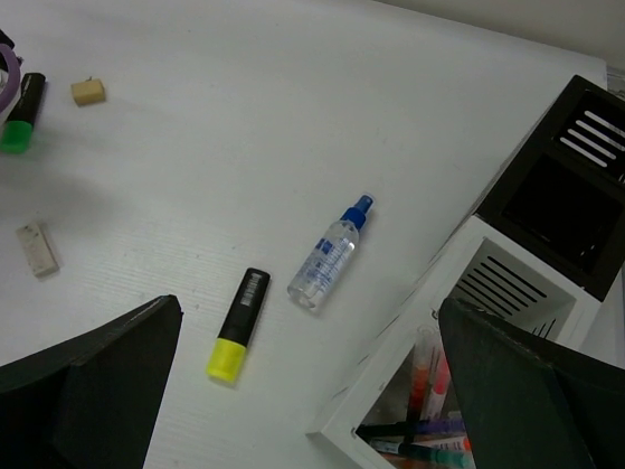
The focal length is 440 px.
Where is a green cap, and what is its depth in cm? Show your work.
Location: (18, 131)
Endpoints: (11, 153), (21, 121)
Size in the image = √((21 − 11)² + (153 − 121)²) = 34 px
Actual size ≈ 3.6 cm
Depth = focal length × actual size ÷ size in the image = 440 × 3.6 ÷ 34 = 46.6 cm
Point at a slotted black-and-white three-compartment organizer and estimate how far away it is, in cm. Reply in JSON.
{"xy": [536, 256], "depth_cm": 31.1}
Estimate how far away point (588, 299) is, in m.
0.30
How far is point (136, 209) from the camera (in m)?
0.45
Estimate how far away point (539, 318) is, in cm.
33.8
